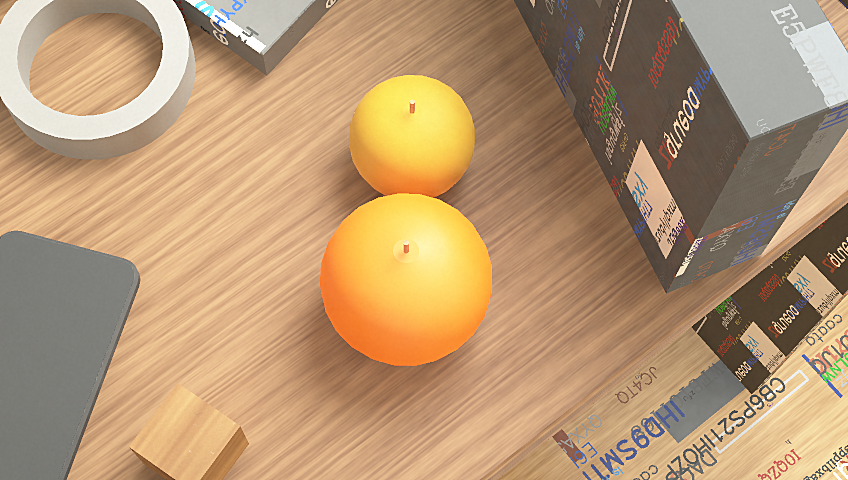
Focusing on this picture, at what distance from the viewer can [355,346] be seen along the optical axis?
62.3cm

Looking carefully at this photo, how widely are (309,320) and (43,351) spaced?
0.131 meters

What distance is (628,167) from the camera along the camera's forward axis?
0.656m

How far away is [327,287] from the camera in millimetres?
616

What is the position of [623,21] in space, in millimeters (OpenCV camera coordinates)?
(89, -97, 589)

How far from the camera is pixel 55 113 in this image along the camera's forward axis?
0.681 meters

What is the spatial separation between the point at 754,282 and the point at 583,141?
631 millimetres

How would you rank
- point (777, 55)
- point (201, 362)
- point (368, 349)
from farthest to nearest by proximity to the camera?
1. point (201, 362)
2. point (368, 349)
3. point (777, 55)

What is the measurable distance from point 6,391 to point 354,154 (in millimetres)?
205

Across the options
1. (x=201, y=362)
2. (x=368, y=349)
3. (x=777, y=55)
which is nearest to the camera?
(x=777, y=55)

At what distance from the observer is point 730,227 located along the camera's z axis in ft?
2.003

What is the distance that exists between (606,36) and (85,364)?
296 millimetres

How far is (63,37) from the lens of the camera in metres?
0.725

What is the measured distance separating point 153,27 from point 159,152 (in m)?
0.073

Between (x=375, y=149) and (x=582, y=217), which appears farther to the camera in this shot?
(x=582, y=217)

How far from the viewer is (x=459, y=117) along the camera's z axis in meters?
0.653

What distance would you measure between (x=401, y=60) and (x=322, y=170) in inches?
3.06

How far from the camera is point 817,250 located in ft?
3.750

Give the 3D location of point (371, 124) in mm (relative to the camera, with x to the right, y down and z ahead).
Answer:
(-26, -56, 648)

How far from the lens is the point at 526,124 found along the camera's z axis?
0.709 meters

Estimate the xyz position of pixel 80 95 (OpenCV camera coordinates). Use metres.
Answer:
(-0.184, -0.078, 0.712)

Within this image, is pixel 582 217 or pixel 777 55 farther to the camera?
pixel 582 217
